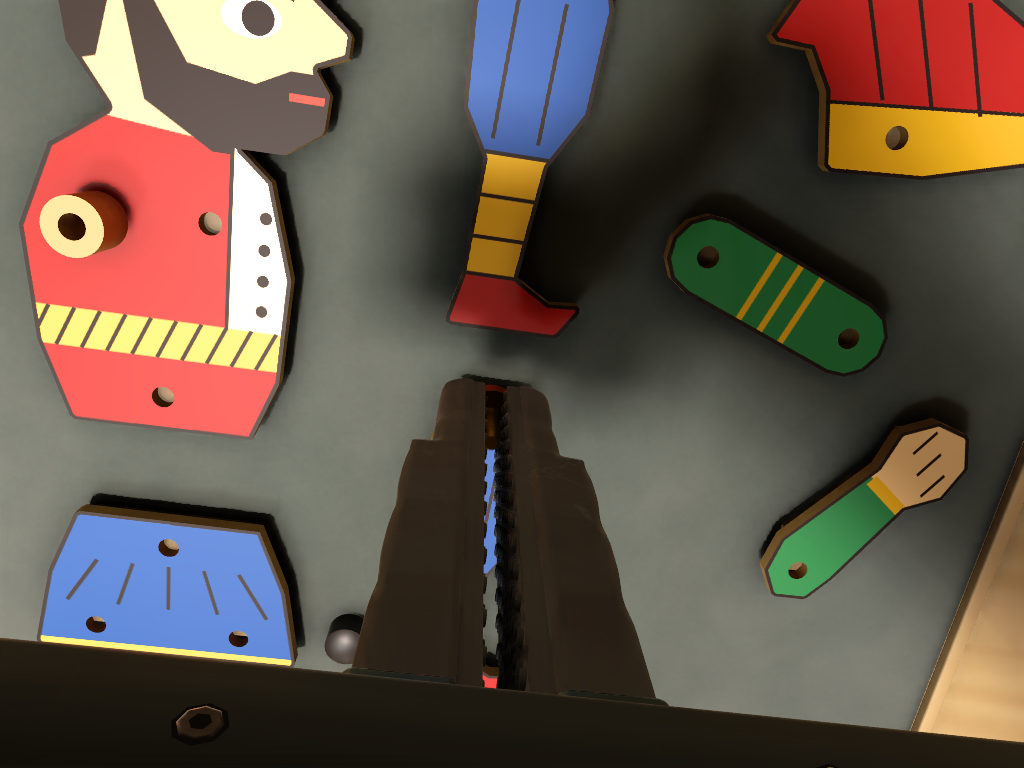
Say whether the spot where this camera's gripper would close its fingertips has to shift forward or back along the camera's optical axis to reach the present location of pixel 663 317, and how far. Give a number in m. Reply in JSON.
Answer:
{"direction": "forward", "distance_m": 0.057}

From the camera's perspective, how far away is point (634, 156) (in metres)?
0.247

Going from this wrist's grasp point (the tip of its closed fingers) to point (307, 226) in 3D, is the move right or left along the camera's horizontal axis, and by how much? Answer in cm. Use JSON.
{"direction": "left", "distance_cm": 6.1}

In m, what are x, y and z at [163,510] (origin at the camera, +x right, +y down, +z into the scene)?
(-0.129, 0.047, 0.281)

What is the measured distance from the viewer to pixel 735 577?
0.299 meters

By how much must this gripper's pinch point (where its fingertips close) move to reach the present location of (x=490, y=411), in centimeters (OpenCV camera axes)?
(0.0, -0.3, 0.0)

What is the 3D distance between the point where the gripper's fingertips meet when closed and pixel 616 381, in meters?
0.078

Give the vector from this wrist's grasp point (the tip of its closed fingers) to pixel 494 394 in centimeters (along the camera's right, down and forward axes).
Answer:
(0.1, -0.8, 0.2)

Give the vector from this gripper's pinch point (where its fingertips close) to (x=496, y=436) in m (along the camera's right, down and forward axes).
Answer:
(0.002, 0.003, -0.013)

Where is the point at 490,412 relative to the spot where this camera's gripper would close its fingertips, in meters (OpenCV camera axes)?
(0.000, -0.003, 0.000)

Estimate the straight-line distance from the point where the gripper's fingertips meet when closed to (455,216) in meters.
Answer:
0.080

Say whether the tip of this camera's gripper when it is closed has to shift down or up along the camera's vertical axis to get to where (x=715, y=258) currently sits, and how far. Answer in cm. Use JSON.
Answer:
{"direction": "up", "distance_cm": 5.2}

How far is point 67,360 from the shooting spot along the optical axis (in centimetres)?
24.9

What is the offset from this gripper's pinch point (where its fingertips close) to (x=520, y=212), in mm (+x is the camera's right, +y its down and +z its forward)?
(9, -65, 32)

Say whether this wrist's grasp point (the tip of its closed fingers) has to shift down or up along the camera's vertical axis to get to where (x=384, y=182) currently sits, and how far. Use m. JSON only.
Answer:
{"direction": "up", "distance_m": 0.076}

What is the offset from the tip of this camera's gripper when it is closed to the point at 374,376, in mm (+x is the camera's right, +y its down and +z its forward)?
(-43, -14, 59)

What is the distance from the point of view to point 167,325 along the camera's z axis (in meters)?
0.247

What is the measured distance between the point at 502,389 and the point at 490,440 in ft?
0.073
